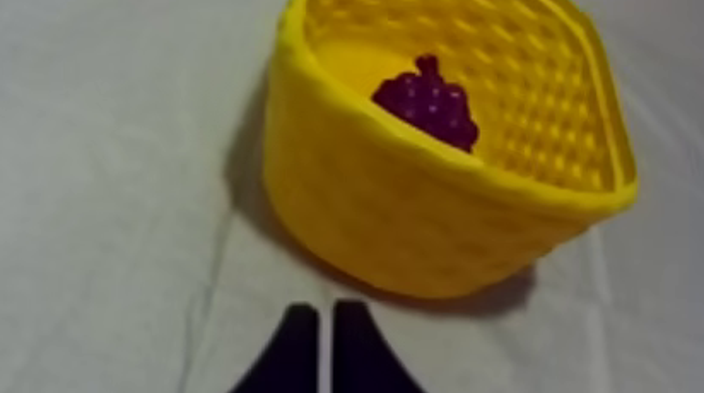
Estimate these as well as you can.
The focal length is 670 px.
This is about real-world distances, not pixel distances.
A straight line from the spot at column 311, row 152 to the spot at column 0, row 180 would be 14.8cm long.
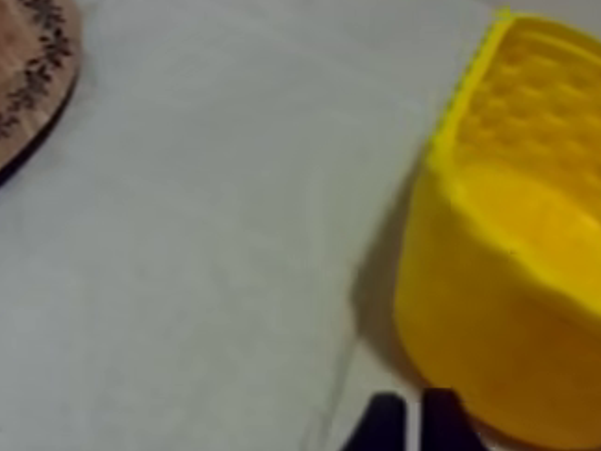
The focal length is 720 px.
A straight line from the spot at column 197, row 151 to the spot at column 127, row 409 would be 15.3cm long.
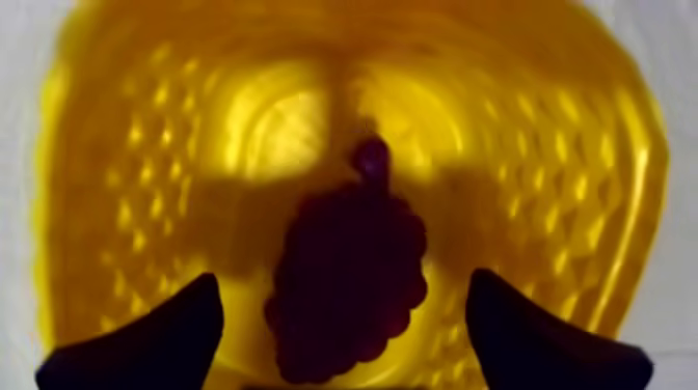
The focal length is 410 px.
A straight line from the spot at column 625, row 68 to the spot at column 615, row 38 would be 2.0cm long.
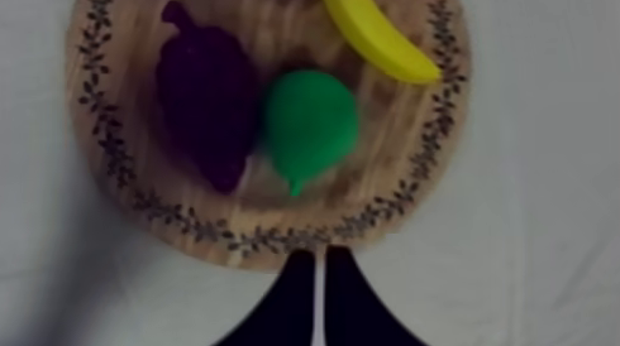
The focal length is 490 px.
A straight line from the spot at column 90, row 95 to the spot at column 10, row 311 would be 18.6cm long.
